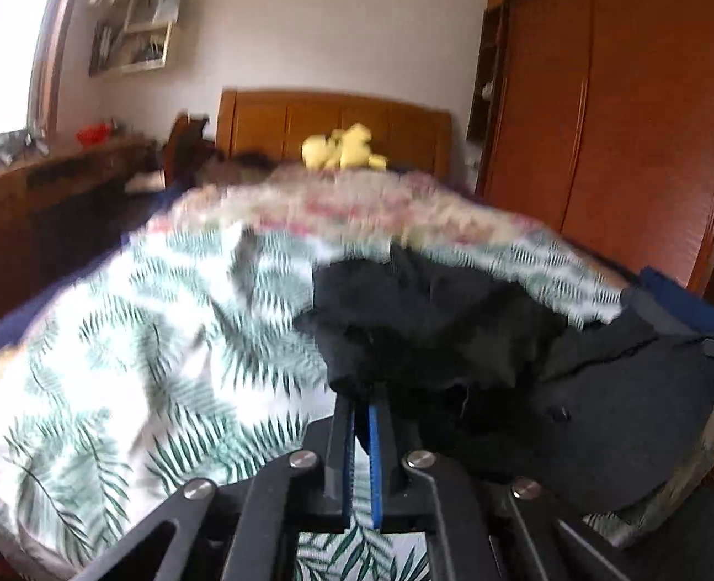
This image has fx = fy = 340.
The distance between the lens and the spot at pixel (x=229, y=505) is 6.1 cm.
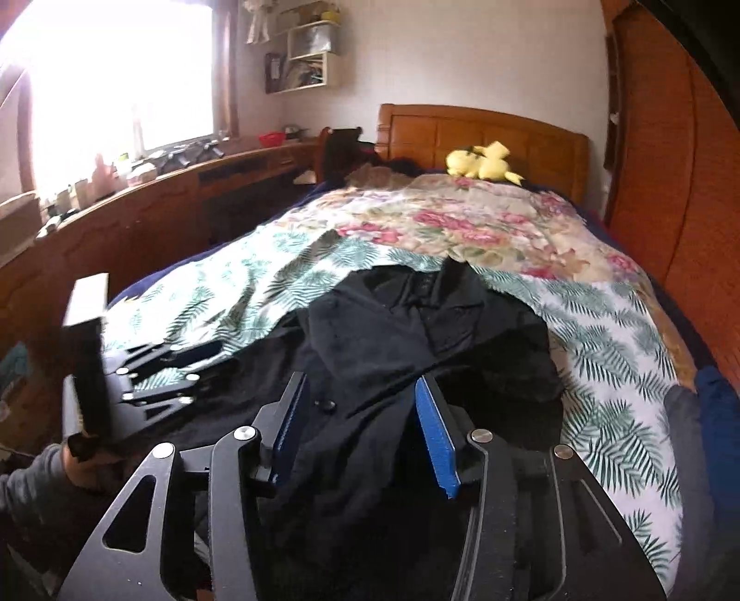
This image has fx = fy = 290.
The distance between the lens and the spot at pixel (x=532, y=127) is 131.7 cm.
